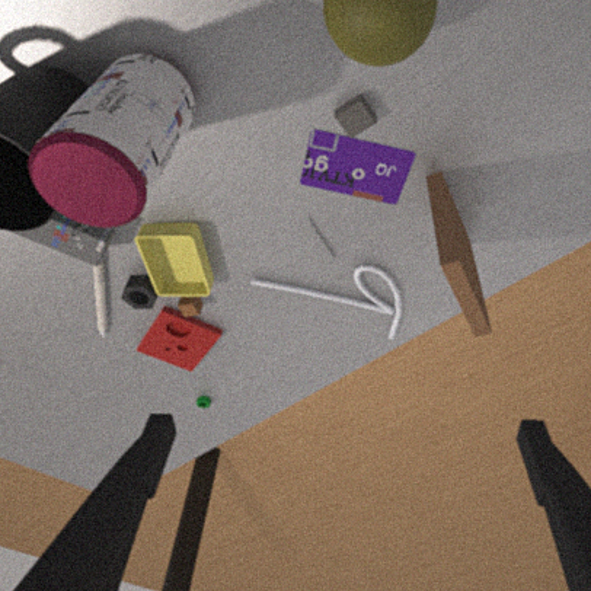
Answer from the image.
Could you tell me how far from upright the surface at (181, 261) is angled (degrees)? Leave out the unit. 90
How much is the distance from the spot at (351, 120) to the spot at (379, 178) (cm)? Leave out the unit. 6.4
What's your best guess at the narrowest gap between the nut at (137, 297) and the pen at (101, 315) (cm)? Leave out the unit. 2.1
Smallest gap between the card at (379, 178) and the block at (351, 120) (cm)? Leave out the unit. 0.5
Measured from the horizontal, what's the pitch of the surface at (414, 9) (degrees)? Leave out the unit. 35
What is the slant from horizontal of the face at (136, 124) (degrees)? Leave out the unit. 90
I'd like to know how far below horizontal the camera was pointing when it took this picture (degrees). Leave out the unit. 43
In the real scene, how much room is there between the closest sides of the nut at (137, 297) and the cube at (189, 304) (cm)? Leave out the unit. 2.1
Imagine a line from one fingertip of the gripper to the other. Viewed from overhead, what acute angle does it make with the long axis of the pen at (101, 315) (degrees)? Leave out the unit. 75
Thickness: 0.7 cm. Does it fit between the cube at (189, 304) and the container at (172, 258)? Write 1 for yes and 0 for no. 1
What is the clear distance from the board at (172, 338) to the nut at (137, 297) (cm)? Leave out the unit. 1.3
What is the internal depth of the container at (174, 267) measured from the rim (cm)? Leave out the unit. 1.7
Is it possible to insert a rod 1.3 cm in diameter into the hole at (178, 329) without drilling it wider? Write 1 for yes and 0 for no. 1
